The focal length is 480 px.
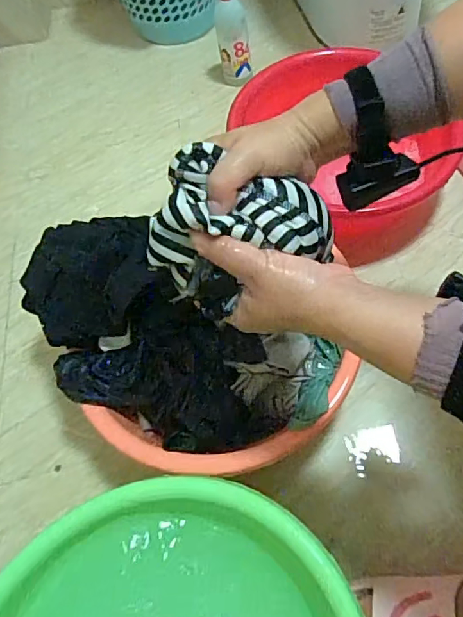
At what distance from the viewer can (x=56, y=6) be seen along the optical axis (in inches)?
42.03

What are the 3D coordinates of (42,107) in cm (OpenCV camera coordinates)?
(-37.3, -42.4, 99.0)

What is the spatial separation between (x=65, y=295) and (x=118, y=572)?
0.921ft

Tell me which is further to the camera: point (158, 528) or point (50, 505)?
point (50, 505)

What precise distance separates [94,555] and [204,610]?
118 mm

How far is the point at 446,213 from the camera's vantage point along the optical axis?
0.75 meters

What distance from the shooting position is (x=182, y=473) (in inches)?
20.93

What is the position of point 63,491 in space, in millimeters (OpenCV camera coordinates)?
(-191, 204, 669)

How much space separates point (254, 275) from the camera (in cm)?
35.4

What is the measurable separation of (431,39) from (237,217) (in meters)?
0.20

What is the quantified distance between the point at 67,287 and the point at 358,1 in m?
1.05

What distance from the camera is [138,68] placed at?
1001mm

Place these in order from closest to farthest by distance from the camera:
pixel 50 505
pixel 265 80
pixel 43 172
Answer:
pixel 50 505
pixel 265 80
pixel 43 172

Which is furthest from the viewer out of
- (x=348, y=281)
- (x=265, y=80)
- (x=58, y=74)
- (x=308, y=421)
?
(x=58, y=74)

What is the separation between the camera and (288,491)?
63.9 cm

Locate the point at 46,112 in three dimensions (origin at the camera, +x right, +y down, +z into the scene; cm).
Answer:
(-36.2, -41.3, 98.5)

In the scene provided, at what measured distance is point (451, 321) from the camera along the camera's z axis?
0.30 meters

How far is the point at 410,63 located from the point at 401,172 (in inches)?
3.59

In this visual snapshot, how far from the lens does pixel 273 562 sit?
53.8 cm

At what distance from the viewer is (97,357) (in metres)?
0.58

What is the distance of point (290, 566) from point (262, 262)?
0.34m

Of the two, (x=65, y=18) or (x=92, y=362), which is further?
(x=65, y=18)
